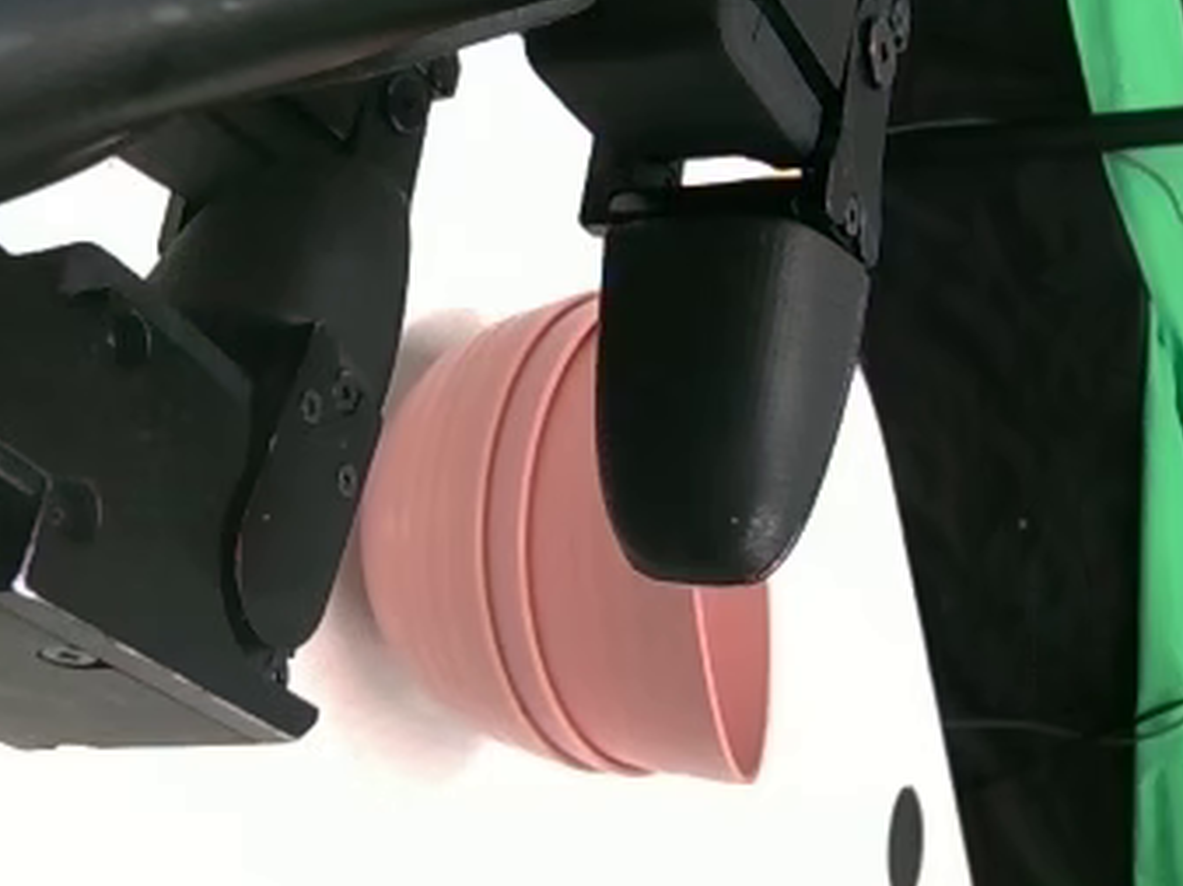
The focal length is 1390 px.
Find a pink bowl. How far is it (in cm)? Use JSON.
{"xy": [421, 502], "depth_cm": 31.9}
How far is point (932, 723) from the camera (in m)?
0.76
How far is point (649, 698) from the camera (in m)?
0.31
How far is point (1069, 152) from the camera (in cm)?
95.3
